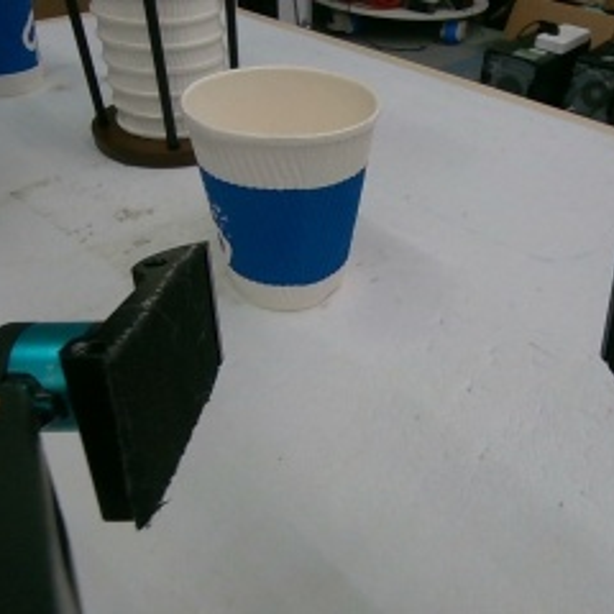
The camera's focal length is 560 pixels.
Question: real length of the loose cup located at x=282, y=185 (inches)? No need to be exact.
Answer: I'd guess 4 in.

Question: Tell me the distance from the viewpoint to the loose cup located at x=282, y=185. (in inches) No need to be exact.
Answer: That's 8 in.

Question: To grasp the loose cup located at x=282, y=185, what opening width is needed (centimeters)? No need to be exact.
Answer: About 6 cm, judging by the image.

